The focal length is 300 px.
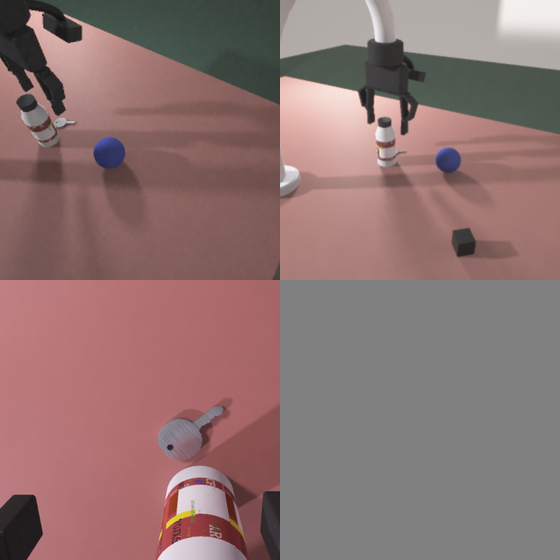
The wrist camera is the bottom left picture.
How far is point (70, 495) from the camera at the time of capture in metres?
0.208

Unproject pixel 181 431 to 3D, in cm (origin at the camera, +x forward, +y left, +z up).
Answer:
(17.6, -2.5, -0.7)

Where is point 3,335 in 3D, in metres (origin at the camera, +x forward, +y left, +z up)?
(0.180, 0.076, 0.048)

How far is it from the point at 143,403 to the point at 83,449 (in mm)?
49

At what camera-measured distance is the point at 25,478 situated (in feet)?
0.685

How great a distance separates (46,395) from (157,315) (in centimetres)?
8.1

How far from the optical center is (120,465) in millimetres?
194

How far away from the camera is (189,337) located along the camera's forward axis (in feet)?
0.532

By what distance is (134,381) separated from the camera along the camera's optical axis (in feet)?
0.575

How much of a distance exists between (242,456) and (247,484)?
0.066 ft

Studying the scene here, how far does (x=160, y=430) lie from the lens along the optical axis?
17.8 centimetres

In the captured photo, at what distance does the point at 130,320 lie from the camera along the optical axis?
0.541 feet

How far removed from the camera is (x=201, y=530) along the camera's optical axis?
0.127m

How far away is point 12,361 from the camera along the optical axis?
7.25 inches

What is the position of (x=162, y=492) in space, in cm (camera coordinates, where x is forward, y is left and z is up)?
(19.5, -1.5, -4.7)
